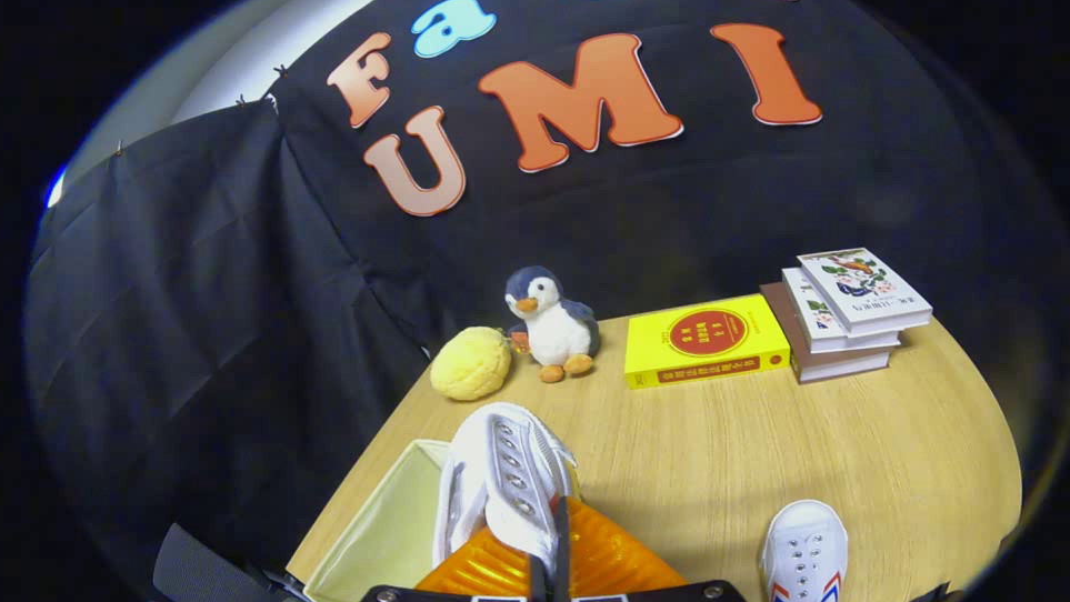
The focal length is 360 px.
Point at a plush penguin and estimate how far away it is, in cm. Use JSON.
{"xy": [559, 321], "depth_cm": 63.3}
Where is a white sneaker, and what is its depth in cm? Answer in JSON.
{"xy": [806, 543], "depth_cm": 22.0}
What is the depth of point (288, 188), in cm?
84.9
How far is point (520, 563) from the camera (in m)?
0.089
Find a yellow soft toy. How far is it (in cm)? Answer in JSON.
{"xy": [475, 357], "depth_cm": 66.1}
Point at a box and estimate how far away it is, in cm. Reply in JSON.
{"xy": [717, 338], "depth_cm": 54.4}
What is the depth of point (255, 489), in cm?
72.2
